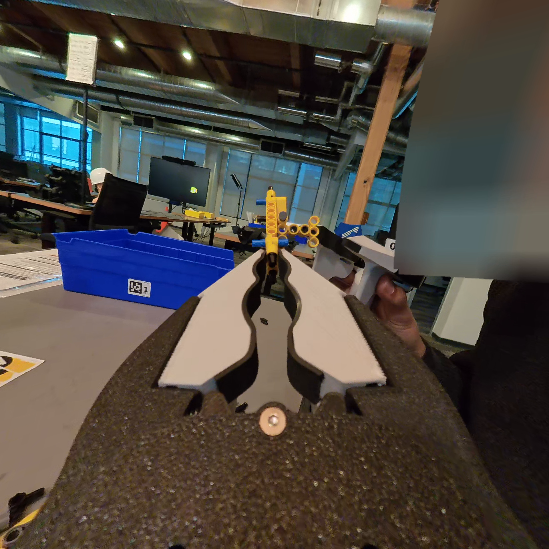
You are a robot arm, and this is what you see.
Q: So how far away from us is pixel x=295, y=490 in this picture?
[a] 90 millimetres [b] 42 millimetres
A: [b]
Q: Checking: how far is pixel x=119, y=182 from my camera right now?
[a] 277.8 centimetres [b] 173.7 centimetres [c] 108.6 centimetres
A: [b]
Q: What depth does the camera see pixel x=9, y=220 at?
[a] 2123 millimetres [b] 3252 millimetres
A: [b]
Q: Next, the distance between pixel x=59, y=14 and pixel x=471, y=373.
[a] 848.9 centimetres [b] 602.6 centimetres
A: [b]
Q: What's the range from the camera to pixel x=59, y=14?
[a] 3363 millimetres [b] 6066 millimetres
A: [a]
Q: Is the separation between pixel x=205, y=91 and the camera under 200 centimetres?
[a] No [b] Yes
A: [a]
